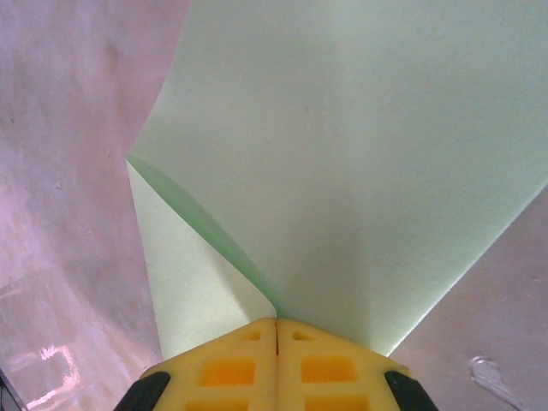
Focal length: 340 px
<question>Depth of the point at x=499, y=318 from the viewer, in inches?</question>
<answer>2.5</answer>
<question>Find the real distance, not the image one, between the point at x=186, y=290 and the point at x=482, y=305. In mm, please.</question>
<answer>87</answer>
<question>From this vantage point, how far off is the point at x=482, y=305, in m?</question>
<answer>0.065</answer>
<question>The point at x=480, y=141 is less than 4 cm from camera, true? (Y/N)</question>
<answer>N</answer>
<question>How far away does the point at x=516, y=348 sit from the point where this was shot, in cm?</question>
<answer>6.3</answer>
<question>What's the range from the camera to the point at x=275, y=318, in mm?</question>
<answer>91</answer>
